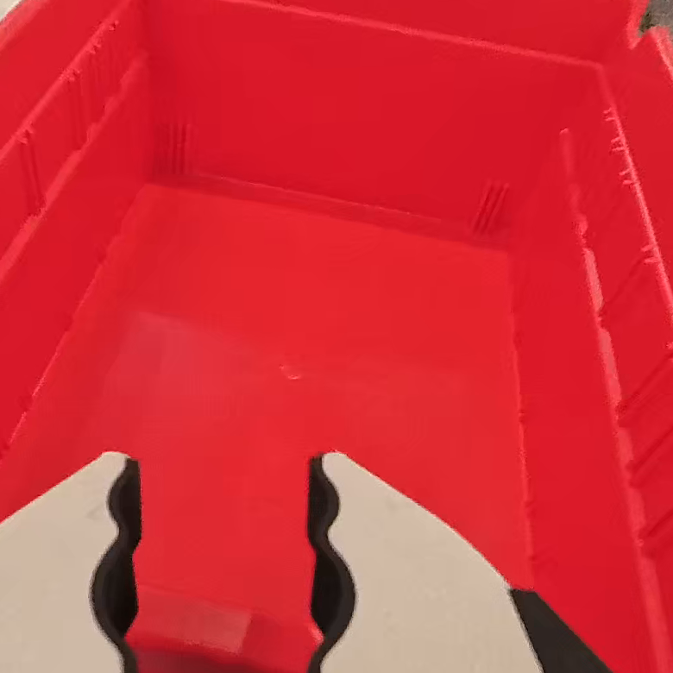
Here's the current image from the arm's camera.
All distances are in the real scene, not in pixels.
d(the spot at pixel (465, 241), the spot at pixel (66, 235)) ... 19.8 centimetres
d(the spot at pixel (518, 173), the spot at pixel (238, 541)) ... 23.1 centimetres
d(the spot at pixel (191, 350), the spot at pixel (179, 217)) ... 9.1 centimetres
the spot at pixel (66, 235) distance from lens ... 26.2 centimetres
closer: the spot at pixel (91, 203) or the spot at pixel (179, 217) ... the spot at pixel (91, 203)
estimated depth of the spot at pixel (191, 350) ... 28.0 centimetres
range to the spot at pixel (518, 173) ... 36.8 centimetres
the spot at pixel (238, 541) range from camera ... 21.7 centimetres
